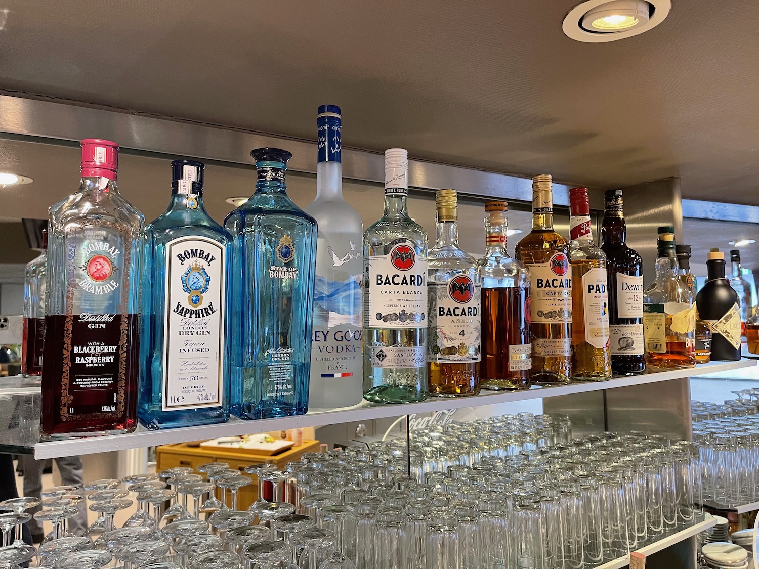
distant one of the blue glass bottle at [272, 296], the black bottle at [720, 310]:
the black bottle
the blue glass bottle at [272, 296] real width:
8.2cm
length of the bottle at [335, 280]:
34.9cm
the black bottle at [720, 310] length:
22.6cm
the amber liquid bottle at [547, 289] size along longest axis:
30.2cm
